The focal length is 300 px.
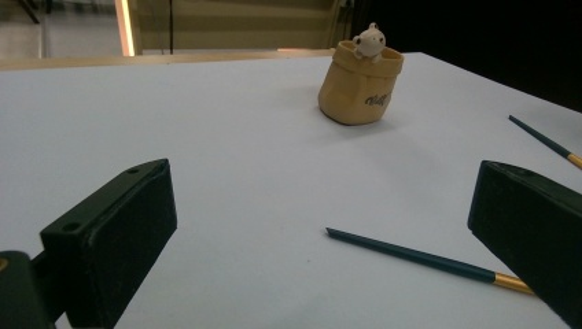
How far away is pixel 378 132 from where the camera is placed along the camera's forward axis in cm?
33.9

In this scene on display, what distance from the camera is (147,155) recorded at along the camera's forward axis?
0.240 meters

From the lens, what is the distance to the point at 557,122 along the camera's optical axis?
0.462 metres

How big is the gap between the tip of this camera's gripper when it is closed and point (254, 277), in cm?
8.9

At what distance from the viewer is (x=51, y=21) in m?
2.538

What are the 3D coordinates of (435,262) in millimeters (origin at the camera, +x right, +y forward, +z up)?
(94, 192, -64)

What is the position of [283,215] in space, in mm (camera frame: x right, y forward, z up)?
(-5, 210, -36)

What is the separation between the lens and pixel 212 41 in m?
1.526

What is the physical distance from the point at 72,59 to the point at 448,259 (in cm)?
50.4

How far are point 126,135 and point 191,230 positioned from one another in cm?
12.7

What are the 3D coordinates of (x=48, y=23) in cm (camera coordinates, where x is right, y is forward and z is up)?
(-202.1, 246.7, 117.5)

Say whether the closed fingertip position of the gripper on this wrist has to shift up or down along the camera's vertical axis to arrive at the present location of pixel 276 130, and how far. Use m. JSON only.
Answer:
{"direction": "up", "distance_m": 0.036}

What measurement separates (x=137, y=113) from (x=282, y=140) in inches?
5.67

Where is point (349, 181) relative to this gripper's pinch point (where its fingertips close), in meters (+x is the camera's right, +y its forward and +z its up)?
(0.040, 0.143, -0.013)

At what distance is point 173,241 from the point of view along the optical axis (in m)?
0.178

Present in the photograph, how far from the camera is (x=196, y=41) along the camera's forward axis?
1.488 m

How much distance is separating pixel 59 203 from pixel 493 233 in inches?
9.02

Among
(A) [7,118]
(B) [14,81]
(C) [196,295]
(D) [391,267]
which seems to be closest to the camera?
(C) [196,295]

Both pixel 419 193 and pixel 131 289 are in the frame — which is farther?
pixel 419 193

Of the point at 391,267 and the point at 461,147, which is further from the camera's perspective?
the point at 461,147

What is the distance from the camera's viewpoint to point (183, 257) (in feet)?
0.562

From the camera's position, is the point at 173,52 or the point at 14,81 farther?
the point at 173,52

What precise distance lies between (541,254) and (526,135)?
431 millimetres

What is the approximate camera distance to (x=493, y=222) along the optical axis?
8.5 centimetres

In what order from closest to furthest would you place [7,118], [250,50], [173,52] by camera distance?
[7,118], [173,52], [250,50]

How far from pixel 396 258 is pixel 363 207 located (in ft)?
0.155

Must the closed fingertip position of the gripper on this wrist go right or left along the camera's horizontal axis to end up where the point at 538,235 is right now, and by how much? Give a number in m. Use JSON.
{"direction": "right", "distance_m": 0.050}
